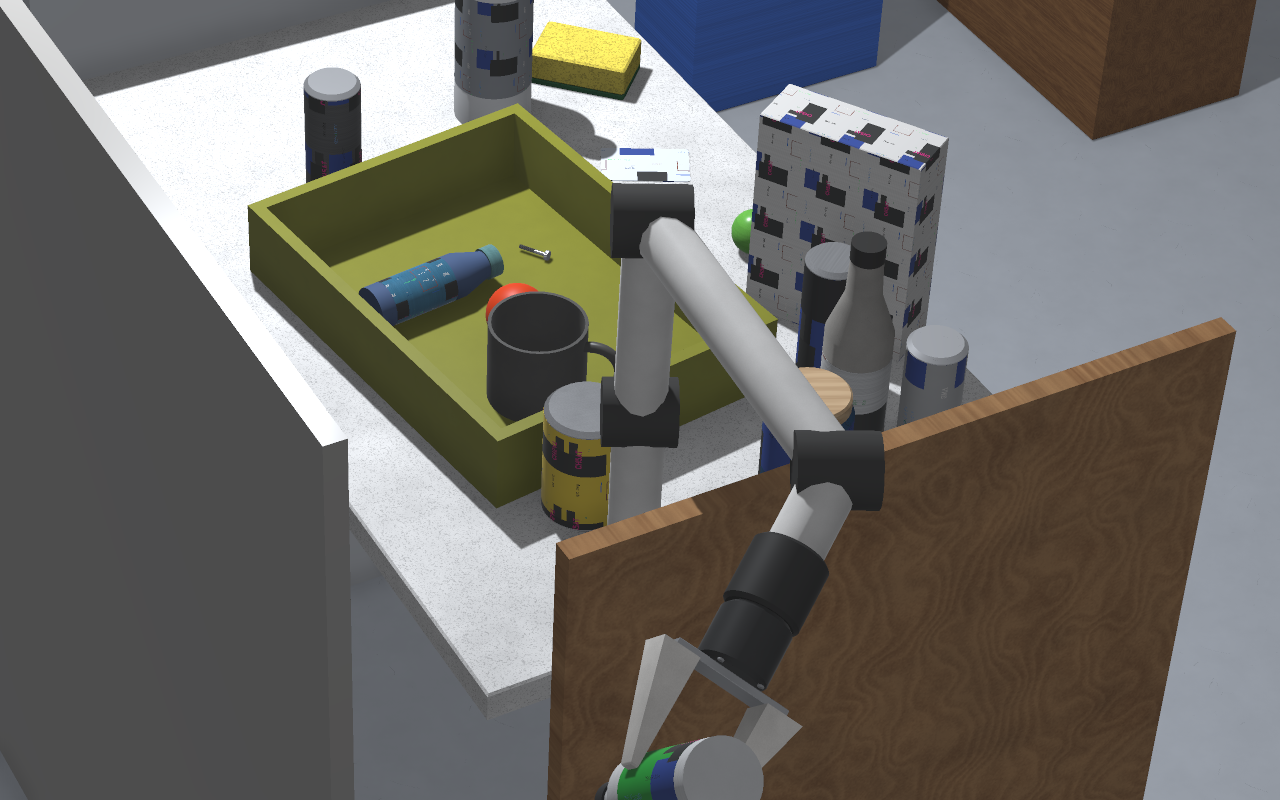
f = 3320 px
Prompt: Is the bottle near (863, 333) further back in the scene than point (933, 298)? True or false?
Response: false

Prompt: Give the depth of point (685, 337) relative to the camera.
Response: 9.9 ft

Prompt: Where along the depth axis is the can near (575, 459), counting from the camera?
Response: 9.0 ft

